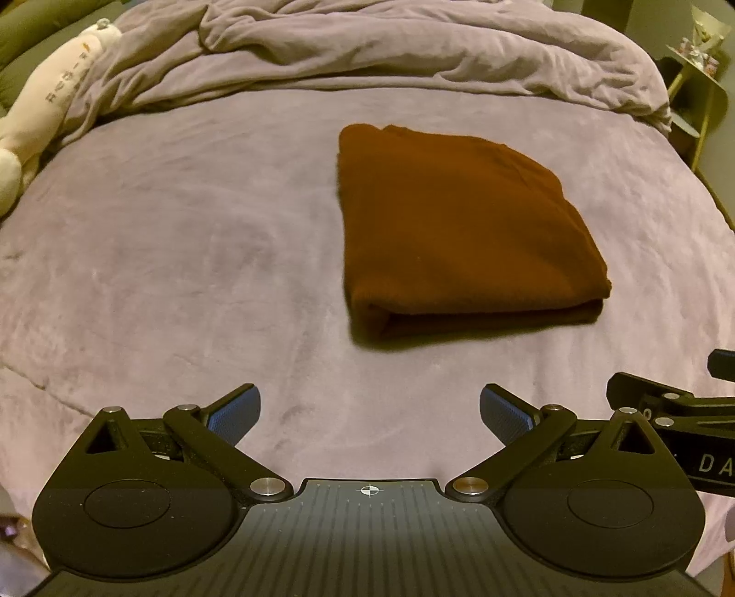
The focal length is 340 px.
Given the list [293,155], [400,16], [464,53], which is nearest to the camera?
[293,155]

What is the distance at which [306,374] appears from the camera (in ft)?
0.805

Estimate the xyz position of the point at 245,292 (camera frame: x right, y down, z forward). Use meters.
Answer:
(-0.107, -0.009, 0.285)

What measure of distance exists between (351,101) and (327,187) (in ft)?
0.768

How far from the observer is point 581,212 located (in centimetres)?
35.3

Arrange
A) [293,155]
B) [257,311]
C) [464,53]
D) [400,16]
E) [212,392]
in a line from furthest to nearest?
[400,16] → [464,53] → [293,155] → [257,311] → [212,392]

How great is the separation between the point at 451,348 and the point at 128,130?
2.262ft

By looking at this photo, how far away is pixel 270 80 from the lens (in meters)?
0.523

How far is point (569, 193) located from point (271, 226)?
1.198ft

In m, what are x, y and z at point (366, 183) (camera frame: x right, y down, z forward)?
(-0.001, -0.108, 0.299)

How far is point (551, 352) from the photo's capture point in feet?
0.831

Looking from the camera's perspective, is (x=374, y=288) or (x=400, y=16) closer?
(x=374, y=288)

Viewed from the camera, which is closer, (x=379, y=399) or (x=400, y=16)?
(x=379, y=399)

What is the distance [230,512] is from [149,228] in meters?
0.384

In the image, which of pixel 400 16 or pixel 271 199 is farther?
pixel 400 16

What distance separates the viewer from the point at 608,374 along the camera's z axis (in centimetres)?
24.0

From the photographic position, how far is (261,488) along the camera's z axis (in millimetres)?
60

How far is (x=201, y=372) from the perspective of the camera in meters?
0.243

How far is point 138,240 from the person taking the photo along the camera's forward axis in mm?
324

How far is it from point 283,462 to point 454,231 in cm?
21.2

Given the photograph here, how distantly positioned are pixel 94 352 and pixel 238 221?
201 mm

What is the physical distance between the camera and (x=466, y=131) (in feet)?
1.432

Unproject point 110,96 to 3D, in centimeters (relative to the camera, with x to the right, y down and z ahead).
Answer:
(-55.3, -44.4, 47.6)
